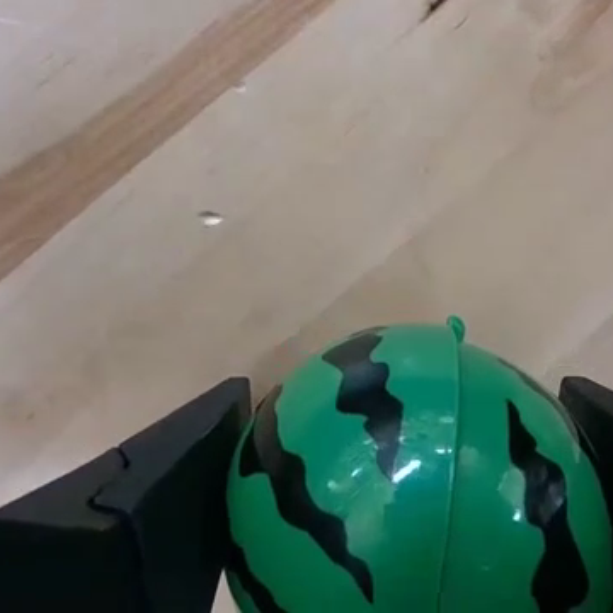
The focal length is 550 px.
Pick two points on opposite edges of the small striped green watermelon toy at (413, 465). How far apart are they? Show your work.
Actual size ≈ 5.1 cm
Opposite edges: (232, 465), (591, 465)
Apparent size = 591 - 232 = 359 px
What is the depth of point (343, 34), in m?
0.104
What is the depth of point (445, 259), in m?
0.116
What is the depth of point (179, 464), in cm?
7.2
